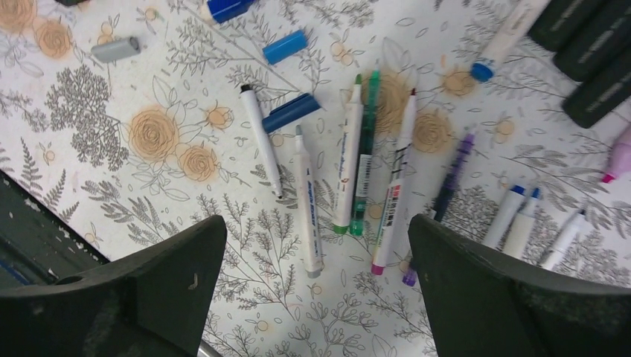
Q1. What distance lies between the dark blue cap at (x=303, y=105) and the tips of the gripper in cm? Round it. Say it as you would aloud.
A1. Ten centimetres.

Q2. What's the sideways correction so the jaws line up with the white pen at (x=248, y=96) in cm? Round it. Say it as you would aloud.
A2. Left: five centimetres.

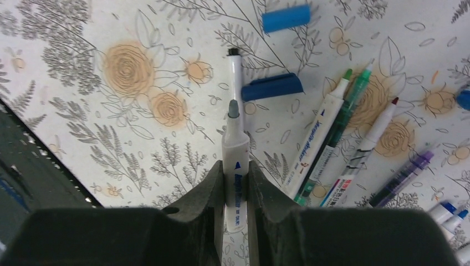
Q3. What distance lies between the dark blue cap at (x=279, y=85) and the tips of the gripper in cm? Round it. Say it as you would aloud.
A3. Six centimetres.

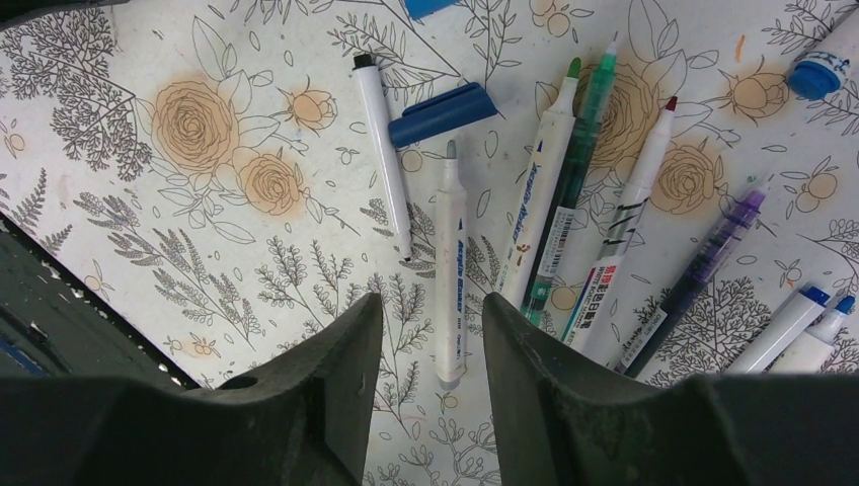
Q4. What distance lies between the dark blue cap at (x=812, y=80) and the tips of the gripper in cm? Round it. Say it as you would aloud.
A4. Fifteen centimetres.

